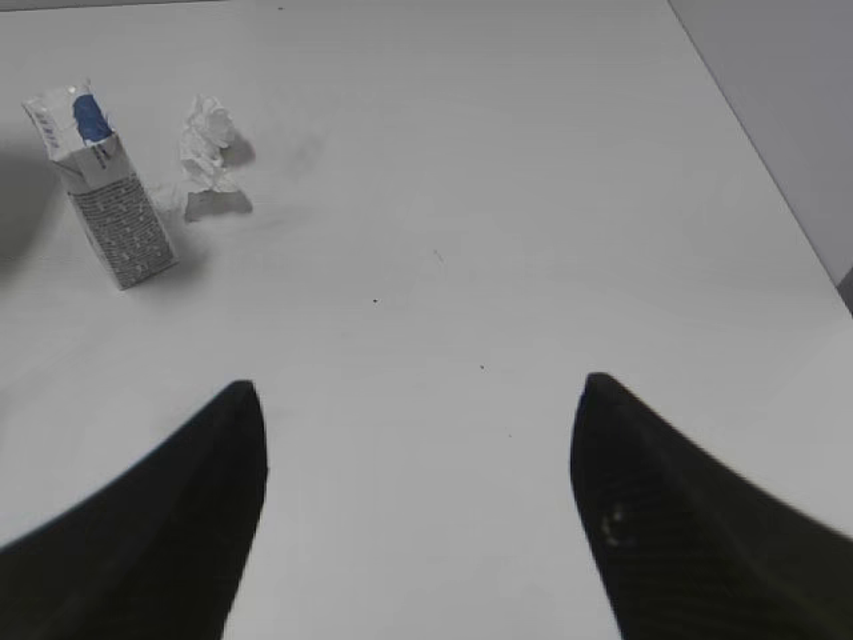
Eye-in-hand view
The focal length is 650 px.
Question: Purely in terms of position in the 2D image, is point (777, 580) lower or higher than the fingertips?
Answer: Lower

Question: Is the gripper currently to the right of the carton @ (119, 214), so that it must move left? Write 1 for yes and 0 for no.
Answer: 1

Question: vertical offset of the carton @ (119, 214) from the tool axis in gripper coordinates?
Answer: Down 3.9 centimeters

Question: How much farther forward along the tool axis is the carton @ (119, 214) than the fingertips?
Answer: Approximately 26.3 centimeters

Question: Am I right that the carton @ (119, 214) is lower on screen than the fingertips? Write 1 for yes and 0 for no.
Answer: 0

